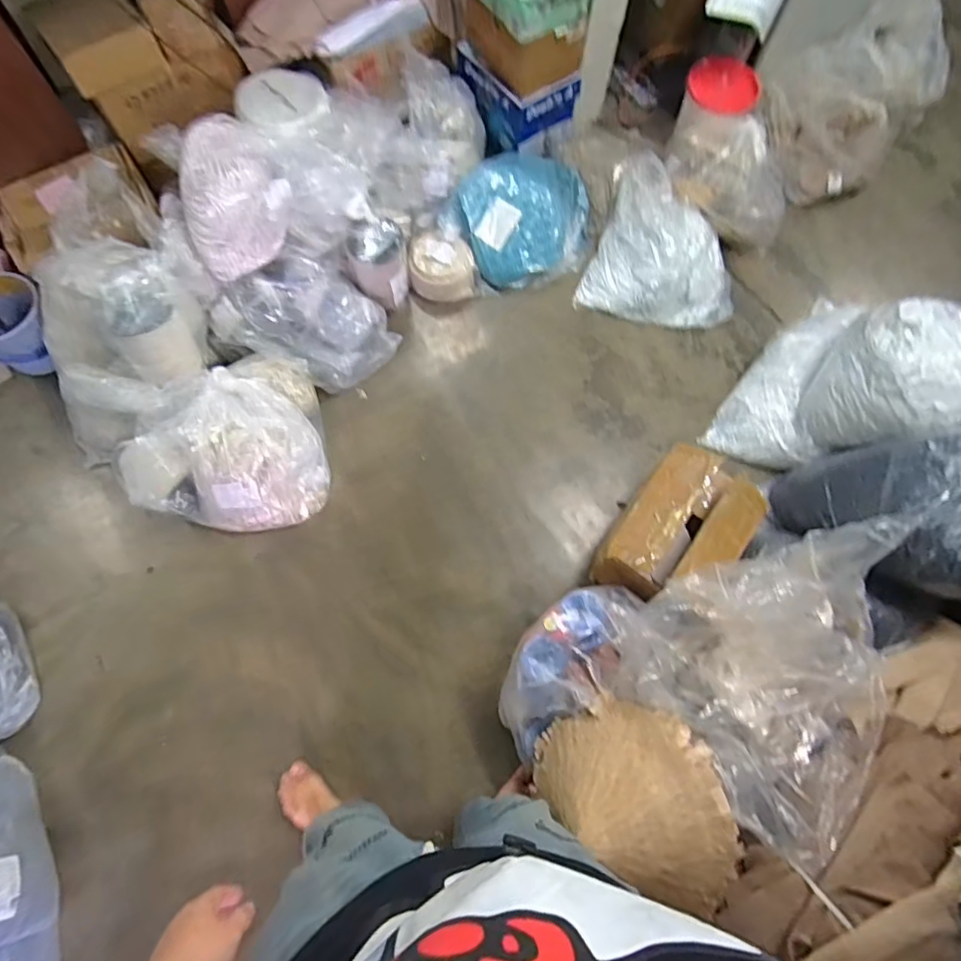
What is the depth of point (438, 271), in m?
1.59
